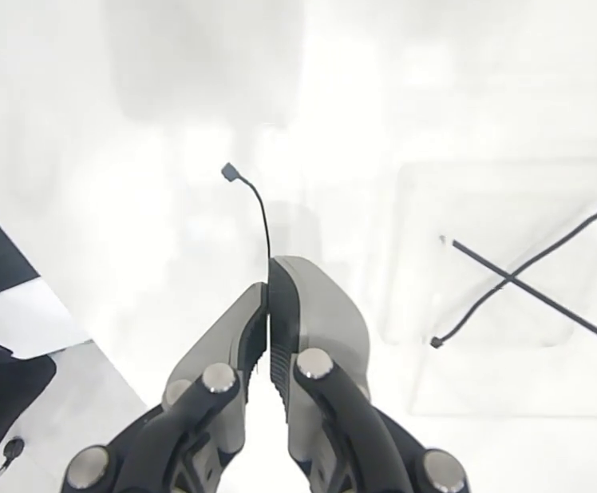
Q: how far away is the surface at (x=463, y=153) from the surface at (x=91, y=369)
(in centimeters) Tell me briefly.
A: The distance of the surface at (x=91, y=369) from the surface at (x=463, y=153) is about 117.3 cm.
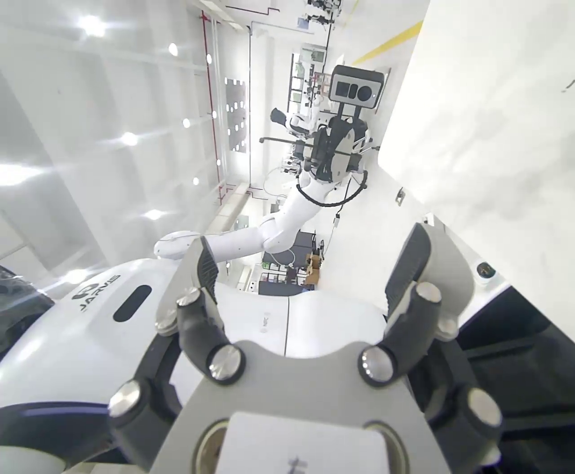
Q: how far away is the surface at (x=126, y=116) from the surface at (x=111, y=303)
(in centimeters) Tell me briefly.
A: The distance of the surface at (x=111, y=303) from the surface at (x=126, y=116) is about 577.1 cm.
